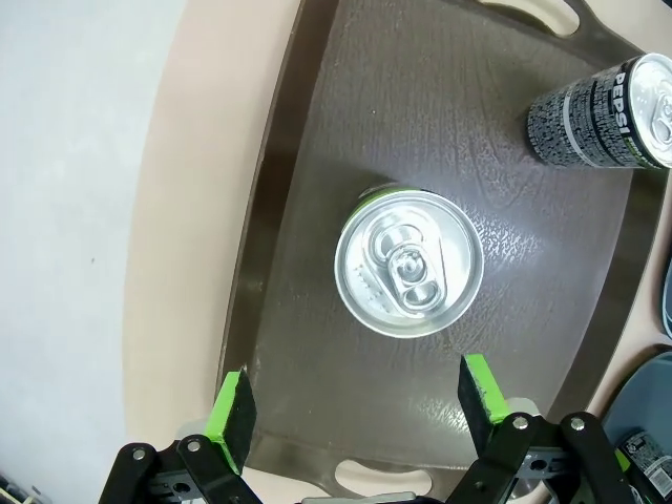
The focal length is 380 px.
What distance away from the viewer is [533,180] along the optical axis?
23.0cm

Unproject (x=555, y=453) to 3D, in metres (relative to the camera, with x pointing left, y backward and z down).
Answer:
(-0.058, -0.079, 0.051)

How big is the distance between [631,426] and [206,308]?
42.4 centimetres

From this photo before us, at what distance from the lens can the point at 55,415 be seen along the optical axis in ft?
0.997

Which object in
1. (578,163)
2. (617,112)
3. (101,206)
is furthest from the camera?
(101,206)

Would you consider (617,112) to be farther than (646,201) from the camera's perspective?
No

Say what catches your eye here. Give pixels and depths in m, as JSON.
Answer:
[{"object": "long brown tray", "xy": [420, 105], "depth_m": 0.223}]

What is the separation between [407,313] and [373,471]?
0.225 meters

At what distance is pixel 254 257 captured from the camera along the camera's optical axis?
9.32 inches

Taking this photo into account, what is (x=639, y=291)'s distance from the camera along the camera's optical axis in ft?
0.820

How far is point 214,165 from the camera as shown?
0.783 ft

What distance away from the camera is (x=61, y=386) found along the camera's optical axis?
0.293 metres

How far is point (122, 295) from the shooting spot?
10.40 inches

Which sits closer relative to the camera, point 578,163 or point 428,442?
point 578,163

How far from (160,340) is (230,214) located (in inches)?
4.62

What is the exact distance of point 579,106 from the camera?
0.496 feet

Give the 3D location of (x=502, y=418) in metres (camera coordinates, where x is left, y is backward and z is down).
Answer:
(-0.046, -0.092, 0.045)

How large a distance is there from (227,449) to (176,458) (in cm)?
1.4
